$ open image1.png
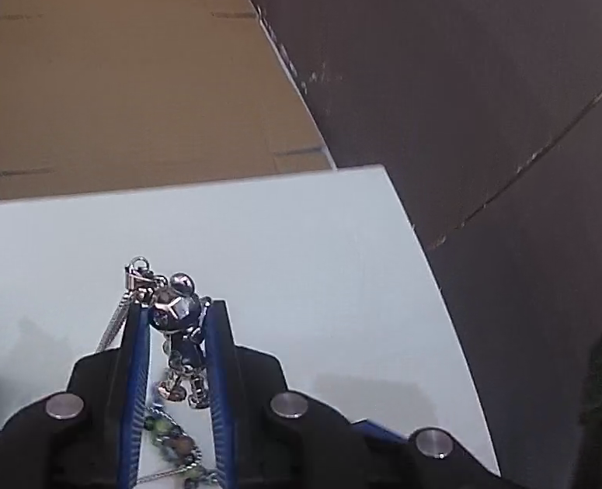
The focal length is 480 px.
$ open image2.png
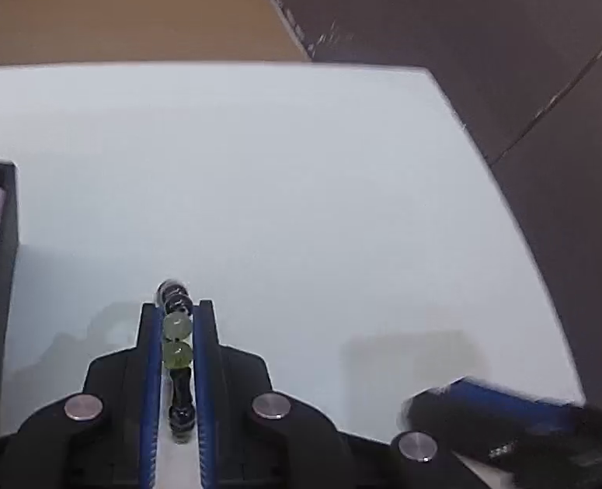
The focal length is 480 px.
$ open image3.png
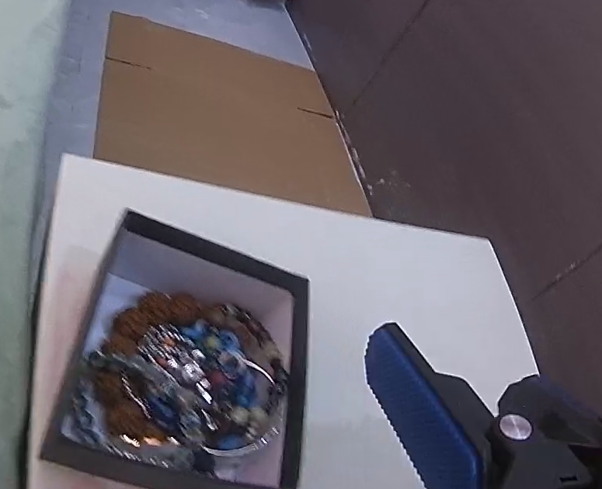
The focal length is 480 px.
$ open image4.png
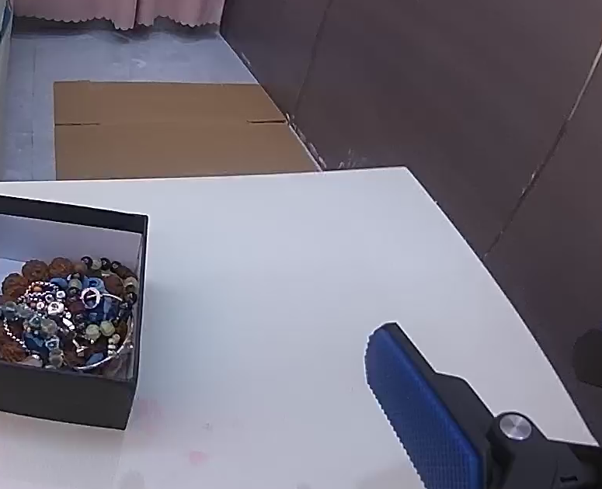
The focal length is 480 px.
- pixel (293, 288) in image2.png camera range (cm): 23
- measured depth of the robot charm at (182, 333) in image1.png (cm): 12
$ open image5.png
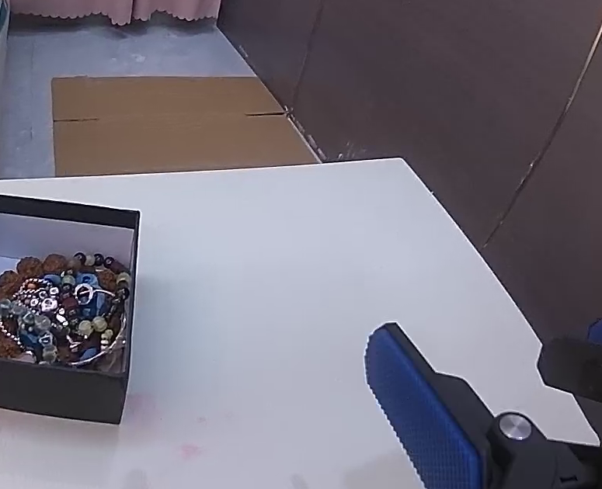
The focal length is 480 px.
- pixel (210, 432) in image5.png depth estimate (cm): 26
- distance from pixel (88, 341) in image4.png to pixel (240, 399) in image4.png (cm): 10
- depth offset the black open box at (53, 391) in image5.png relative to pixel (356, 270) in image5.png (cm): -19
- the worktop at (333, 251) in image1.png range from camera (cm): 35
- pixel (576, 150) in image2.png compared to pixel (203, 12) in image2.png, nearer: pixel (576, 150) in image2.png
